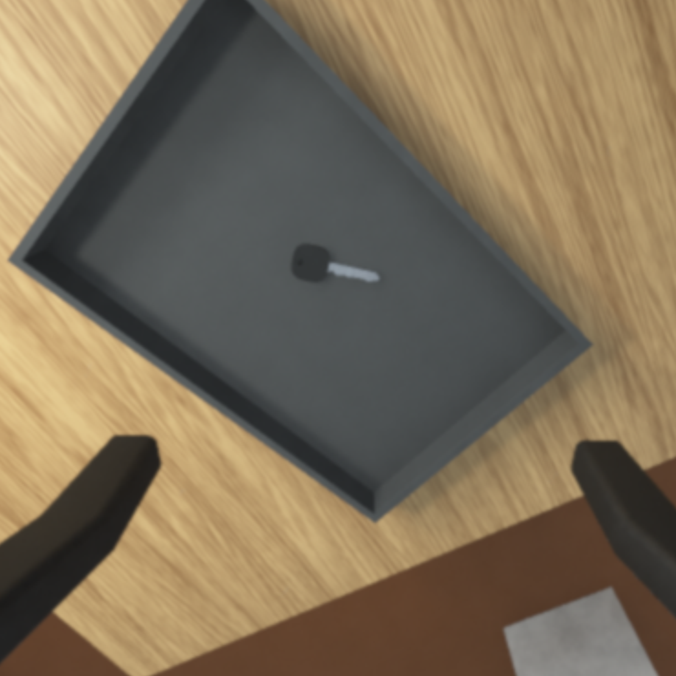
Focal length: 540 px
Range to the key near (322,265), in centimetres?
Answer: The z-distance from the camera to the key near (322,265) is 35.4 centimetres.
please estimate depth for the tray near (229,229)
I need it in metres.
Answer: In this image, the depth of the tray near (229,229) is roughly 0.350 metres.
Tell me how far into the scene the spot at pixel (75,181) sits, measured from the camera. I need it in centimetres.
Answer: The estimated depth of the spot at pixel (75,181) from the camera is 31.6 centimetres.
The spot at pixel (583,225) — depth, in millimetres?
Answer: Measured from the camera, the spot at pixel (583,225) is 343 millimetres away.
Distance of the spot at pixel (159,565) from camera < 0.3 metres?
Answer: no
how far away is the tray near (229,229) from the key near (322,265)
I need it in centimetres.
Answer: The direct distance between the key near (322,265) and the tray near (229,229) works out to 6.3 centimetres.
